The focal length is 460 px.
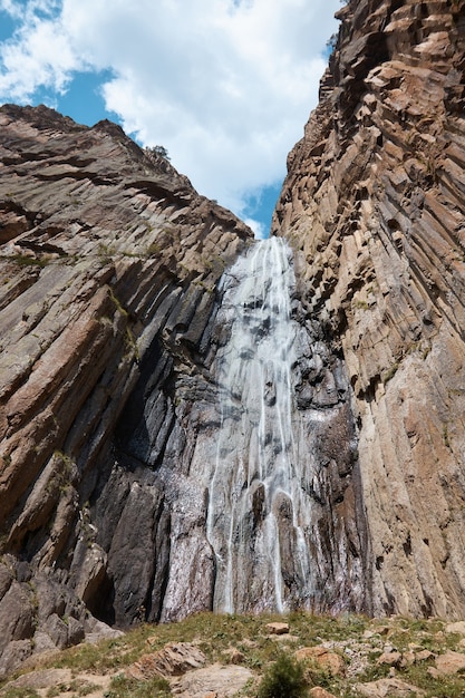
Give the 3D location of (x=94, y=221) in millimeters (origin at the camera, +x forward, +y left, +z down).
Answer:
(35625, 10787, -9961)

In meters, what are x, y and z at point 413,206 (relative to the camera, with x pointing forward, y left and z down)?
(22.88, -9.05, -7.12)

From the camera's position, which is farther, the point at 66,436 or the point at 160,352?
the point at 160,352

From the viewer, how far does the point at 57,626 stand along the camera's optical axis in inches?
565

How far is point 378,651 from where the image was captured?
921 centimetres

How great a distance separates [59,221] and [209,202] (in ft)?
53.9

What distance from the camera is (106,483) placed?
2166cm

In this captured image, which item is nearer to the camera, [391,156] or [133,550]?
[133,550]

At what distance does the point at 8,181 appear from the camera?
134 feet

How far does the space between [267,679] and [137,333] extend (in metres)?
22.6

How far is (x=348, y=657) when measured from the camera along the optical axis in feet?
30.5

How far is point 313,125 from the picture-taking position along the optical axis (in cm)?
4975

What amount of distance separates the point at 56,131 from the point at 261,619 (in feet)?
184

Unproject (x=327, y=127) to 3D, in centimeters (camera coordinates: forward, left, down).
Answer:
(4547, -944, -2204)

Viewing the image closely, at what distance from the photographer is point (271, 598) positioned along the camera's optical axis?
1928cm

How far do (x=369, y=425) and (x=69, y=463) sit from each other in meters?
14.4

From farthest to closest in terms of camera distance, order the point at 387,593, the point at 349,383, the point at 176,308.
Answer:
1. the point at 176,308
2. the point at 349,383
3. the point at 387,593

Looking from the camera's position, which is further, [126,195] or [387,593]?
[126,195]

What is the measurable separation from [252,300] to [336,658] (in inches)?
1158

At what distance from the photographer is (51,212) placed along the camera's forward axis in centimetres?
3603

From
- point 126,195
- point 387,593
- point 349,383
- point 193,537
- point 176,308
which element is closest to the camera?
point 387,593

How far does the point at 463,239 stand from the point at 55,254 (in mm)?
24643

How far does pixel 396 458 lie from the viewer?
1908cm
